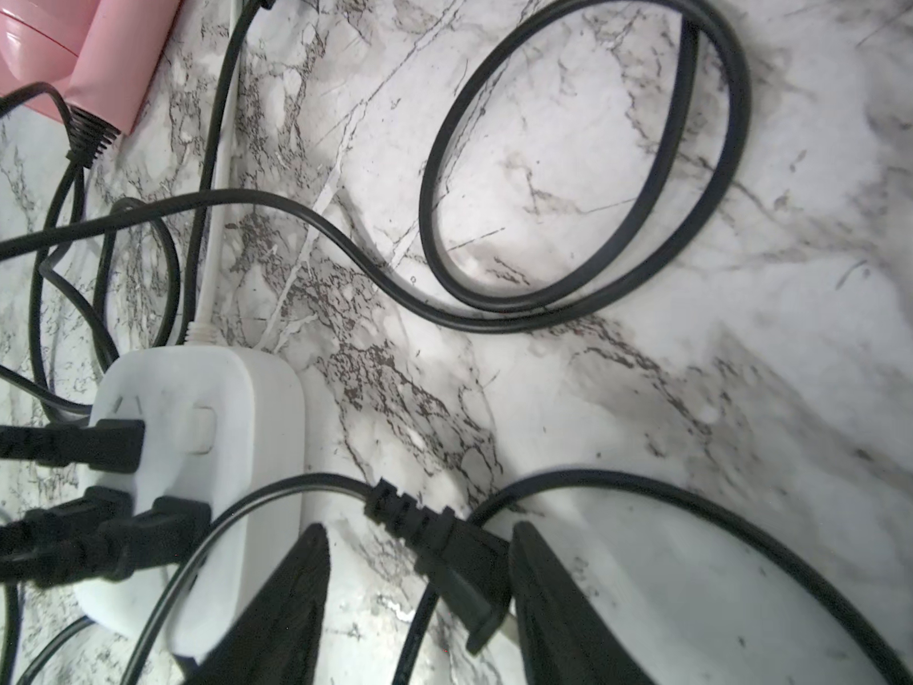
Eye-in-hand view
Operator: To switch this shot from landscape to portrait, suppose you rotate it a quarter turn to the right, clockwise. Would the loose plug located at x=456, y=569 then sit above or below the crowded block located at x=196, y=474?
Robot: below
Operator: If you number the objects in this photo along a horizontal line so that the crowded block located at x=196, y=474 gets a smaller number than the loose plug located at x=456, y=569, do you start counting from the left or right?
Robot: left
